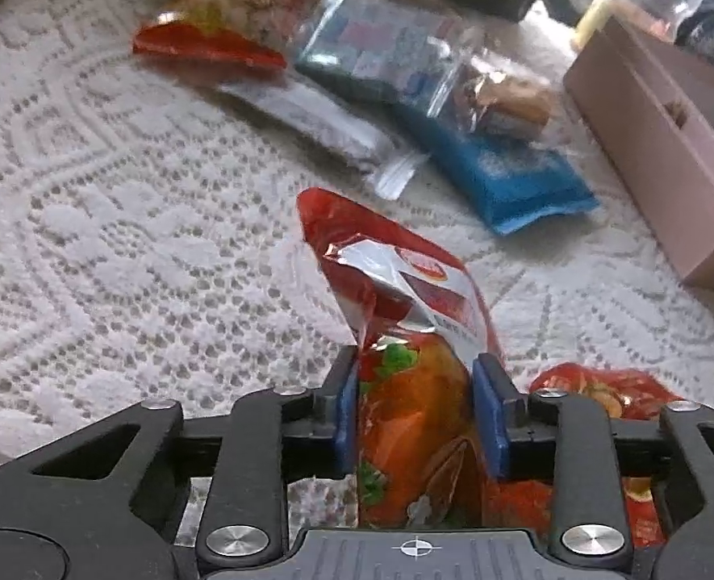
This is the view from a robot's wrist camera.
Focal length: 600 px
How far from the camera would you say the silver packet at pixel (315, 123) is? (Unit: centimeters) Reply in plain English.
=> Around 25.0 cm.
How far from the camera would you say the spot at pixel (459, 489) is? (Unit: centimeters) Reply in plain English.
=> Around 13.2 cm.
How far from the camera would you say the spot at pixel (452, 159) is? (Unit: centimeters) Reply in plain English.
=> Around 26.7 cm.
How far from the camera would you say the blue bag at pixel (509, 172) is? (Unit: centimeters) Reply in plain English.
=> Around 27.2 cm.
